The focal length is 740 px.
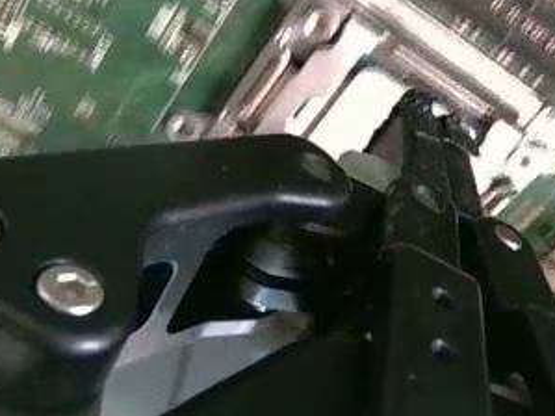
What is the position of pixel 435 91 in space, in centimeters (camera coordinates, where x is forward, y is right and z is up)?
(19.1, 4.2, 3.1)

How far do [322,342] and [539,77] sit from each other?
13.2 centimetres

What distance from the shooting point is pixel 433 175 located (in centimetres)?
13.5

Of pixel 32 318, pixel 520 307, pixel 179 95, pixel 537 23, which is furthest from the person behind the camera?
pixel 179 95

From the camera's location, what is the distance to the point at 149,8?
19.4cm

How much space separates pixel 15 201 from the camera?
8.1 centimetres

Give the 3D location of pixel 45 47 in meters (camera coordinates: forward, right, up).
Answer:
(0.204, -0.061, 0.043)

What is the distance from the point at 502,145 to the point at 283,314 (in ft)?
0.363

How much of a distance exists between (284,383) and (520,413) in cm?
3.0

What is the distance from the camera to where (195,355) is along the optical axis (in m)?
0.242

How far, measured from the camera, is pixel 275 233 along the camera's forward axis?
10.8 cm

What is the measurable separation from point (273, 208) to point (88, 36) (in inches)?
4.67

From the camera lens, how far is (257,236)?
0.108 metres

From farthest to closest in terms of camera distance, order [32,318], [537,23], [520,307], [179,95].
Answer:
[179,95], [537,23], [520,307], [32,318]

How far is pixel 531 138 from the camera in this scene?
19.8 cm

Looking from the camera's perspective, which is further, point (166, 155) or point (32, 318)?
point (166, 155)

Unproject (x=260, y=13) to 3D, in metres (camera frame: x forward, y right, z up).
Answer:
(0.191, -0.004, 0.050)

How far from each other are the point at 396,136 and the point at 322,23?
1.98 inches

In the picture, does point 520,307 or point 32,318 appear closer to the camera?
point 32,318

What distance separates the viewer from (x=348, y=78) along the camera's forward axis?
19.1cm

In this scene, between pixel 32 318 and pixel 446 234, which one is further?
pixel 446 234

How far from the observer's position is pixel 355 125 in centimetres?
19.7

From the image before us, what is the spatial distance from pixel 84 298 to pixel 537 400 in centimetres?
5.3
